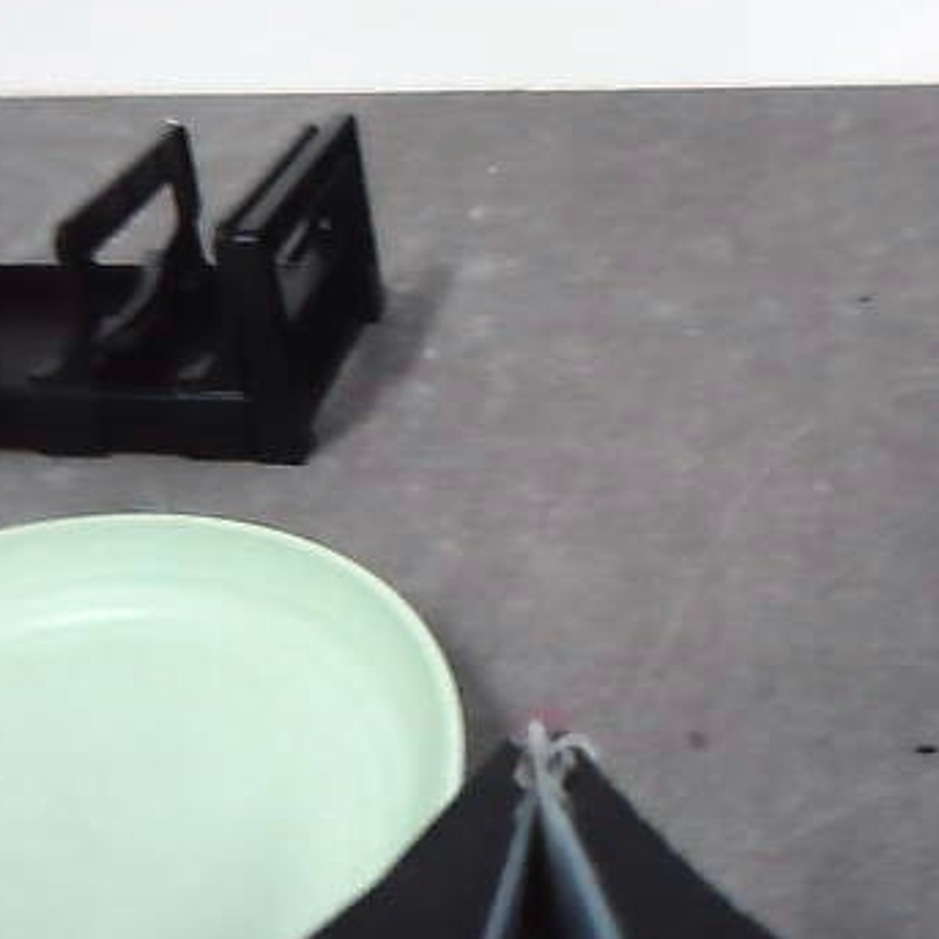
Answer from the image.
> How far forward until the jaws are level with the green plate at column 36, row 781 (metres)? Number only.
0.137
> Compute the lateral displacement of the green plate at column 36, row 781 from the center of the fingertips. Report lengths in metres.
left 0.121
> From what the wrist cam shows, up or down to be dead-on the green plate at column 36, row 781?
down
